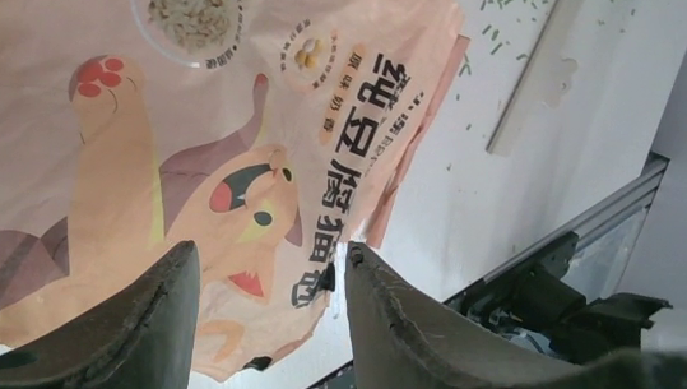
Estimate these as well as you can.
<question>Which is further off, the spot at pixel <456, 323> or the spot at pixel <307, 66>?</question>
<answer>spot at pixel <307, 66></answer>
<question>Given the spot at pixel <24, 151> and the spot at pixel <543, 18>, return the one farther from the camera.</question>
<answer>spot at pixel <543, 18></answer>
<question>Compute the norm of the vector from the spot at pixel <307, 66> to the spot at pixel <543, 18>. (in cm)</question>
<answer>27.1</answer>
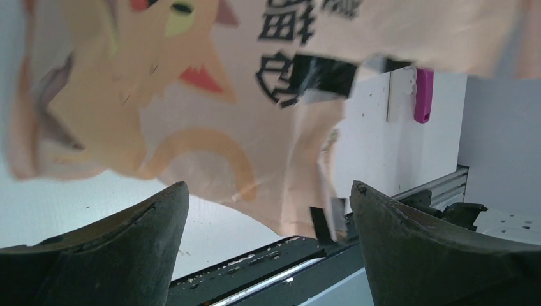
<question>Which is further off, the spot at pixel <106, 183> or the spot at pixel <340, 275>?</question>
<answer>spot at pixel <340, 275></answer>
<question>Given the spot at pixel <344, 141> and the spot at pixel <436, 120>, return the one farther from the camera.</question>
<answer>spot at pixel <436, 120></answer>
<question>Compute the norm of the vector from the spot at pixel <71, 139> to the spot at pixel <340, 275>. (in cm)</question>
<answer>45.3</answer>
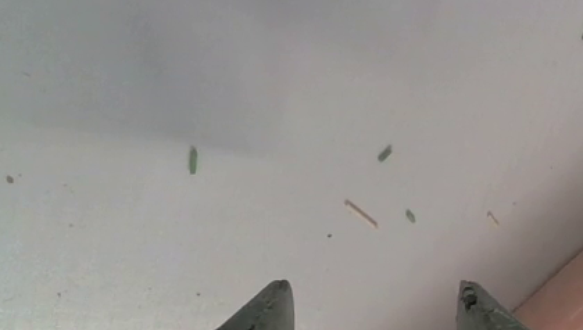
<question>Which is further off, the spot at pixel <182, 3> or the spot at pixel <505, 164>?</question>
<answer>spot at pixel <505, 164></answer>
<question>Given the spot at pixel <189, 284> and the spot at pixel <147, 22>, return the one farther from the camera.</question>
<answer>spot at pixel <189, 284></answer>
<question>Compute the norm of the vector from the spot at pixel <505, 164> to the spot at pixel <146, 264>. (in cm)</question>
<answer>12.7</answer>
